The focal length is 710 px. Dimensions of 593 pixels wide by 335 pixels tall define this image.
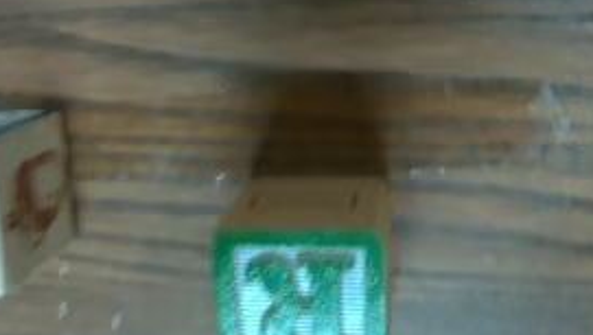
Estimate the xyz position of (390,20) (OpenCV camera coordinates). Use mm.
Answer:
(18, -28, 138)

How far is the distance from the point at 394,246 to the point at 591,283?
1.66 inches

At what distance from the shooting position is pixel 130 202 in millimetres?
157

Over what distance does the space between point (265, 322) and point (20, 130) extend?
0.059 metres

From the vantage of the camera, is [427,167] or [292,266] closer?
[292,266]

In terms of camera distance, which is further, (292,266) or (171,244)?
(171,244)

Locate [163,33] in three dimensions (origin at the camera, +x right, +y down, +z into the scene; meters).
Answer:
(-0.027, -0.027, 0.145)

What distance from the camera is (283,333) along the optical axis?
123 mm

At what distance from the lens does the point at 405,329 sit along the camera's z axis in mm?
155

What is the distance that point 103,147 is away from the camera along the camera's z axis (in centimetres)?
15.4

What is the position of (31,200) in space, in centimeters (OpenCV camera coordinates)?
(-5.1, 0.6, 14.1)

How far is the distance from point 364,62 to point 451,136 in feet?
0.076

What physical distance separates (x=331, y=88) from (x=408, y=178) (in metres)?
0.024

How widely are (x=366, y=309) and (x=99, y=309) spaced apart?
73 millimetres

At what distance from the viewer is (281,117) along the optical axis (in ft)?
0.480

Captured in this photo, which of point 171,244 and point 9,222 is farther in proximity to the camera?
point 171,244

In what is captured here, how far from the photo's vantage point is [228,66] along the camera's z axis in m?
0.145

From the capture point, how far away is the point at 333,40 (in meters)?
0.140

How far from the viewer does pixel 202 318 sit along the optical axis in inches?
6.38

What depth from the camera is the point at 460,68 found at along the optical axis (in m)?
0.138

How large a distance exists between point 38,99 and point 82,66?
13mm
